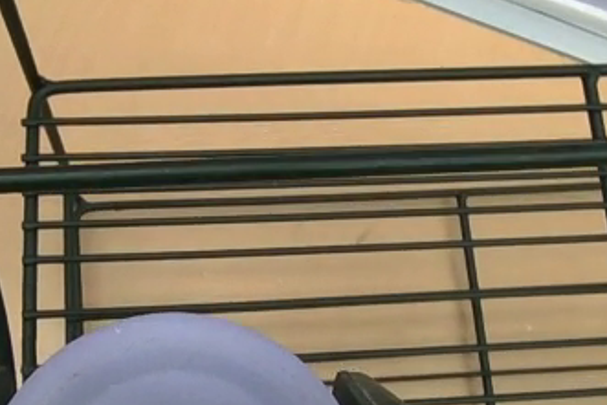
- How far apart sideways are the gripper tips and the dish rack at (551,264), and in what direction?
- The lateral shift required before the jaws line up with the dish rack at (551,264) is 20.3 cm to the right.
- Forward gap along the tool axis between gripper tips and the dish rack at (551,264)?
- Only counting the approach direction, the dish rack at (551,264) is forward of the fingertip plane by 19.0 cm.
